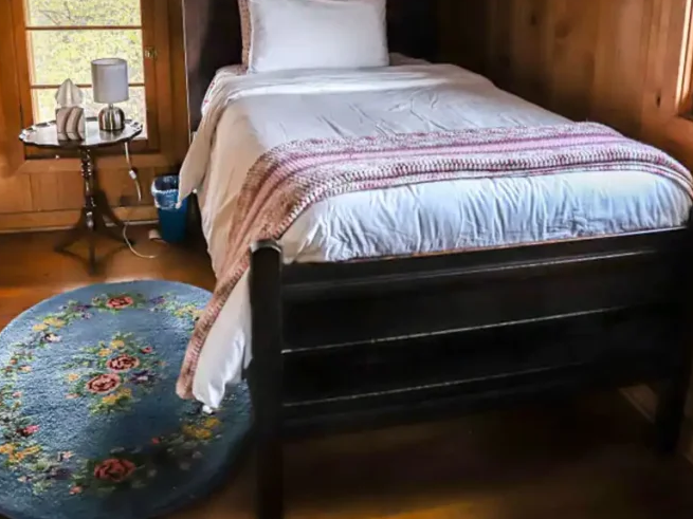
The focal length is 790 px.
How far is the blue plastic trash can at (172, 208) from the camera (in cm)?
349.2
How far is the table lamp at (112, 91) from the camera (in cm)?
323.4
